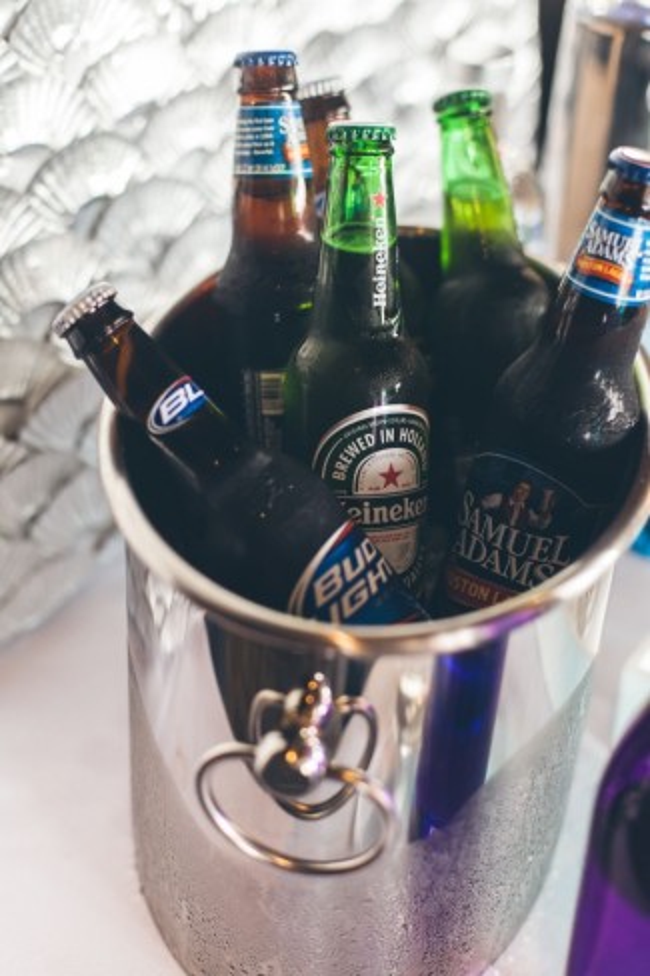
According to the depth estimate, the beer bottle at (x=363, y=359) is 615 mm from the camera.
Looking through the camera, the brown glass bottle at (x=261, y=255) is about 665 mm away.
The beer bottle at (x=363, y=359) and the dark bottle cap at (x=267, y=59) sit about 134 mm from each other.
